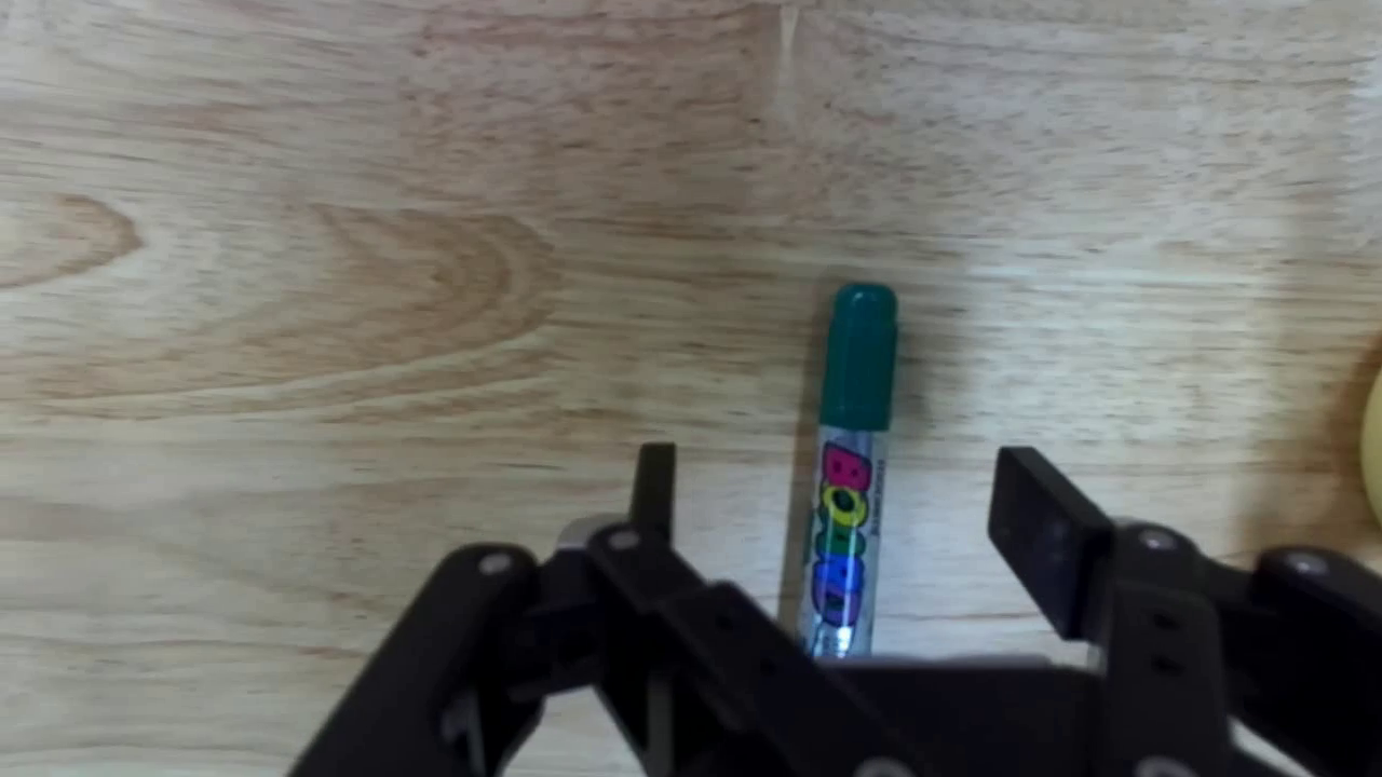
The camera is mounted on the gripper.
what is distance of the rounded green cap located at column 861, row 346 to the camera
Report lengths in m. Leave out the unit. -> 0.179
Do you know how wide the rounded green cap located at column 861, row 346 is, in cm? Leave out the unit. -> 1.5
